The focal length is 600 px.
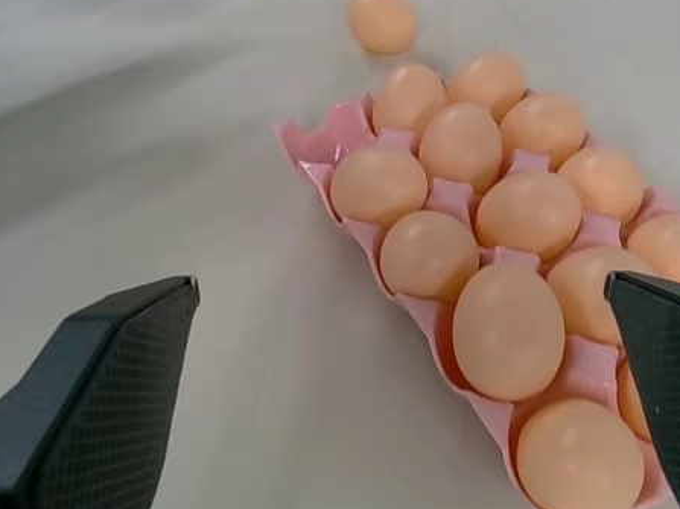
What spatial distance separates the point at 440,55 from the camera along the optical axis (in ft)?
1.31

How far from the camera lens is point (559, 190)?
9.72 inches

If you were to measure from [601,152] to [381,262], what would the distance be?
11.7cm

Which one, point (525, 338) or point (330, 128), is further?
point (330, 128)

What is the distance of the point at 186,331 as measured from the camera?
0.322ft

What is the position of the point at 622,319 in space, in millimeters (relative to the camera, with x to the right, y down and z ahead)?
(48, 11, 99)

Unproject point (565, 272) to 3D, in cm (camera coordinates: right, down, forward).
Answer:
(8.8, 0.7, 22.9)

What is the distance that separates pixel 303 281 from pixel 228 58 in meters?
0.20

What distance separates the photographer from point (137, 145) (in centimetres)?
34.6

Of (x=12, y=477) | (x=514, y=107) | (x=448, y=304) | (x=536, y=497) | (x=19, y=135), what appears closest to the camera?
(x=12, y=477)

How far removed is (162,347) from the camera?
0.283 ft

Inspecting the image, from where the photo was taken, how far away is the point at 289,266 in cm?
28.6

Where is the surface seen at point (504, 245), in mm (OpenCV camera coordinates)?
(69, -4, 249)

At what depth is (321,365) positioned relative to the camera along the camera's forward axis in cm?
25.1

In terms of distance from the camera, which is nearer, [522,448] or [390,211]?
[522,448]

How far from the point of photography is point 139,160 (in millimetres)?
338

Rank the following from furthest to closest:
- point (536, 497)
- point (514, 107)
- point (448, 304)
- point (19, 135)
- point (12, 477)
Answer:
point (19, 135) → point (514, 107) → point (448, 304) → point (536, 497) → point (12, 477)

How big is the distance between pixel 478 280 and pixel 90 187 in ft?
0.71

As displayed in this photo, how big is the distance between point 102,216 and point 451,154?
0.584 feet

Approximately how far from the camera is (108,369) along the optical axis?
70 mm

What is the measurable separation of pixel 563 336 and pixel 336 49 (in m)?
0.27

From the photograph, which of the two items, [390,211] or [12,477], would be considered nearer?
[12,477]
